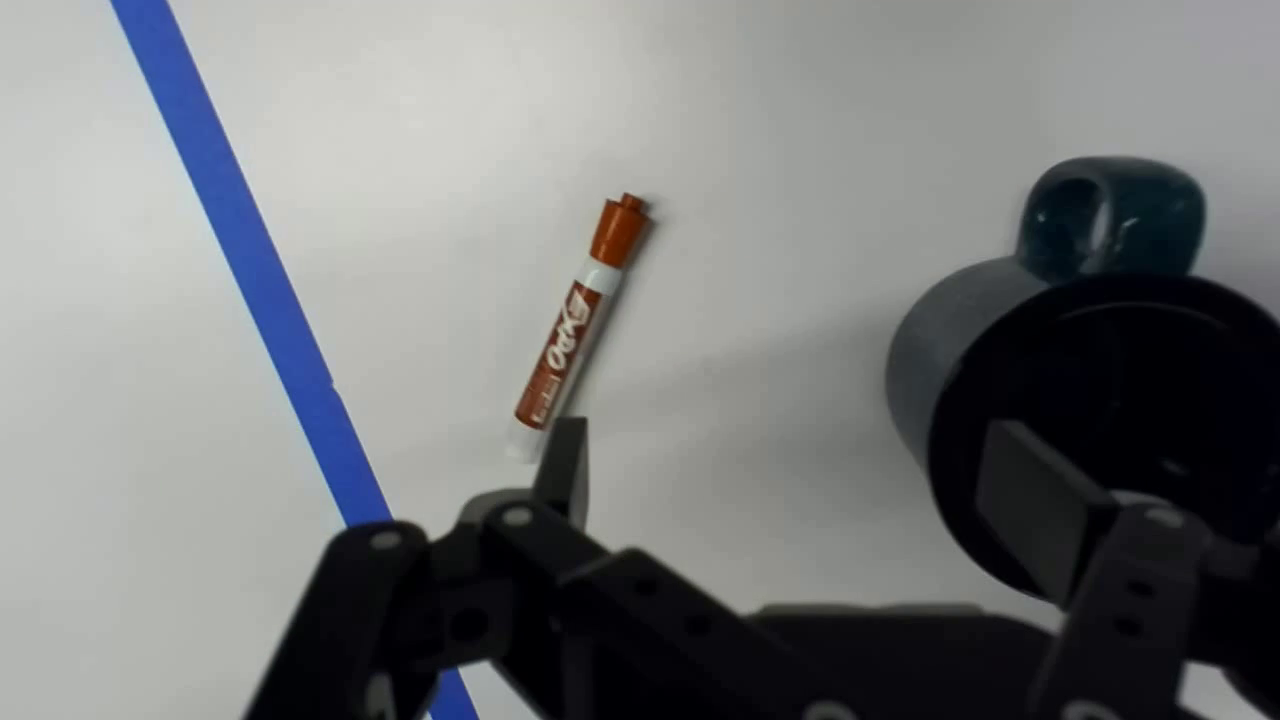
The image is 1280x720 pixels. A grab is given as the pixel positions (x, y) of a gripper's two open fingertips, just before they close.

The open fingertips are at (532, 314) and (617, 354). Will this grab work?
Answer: Yes

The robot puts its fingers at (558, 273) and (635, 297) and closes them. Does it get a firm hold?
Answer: Yes

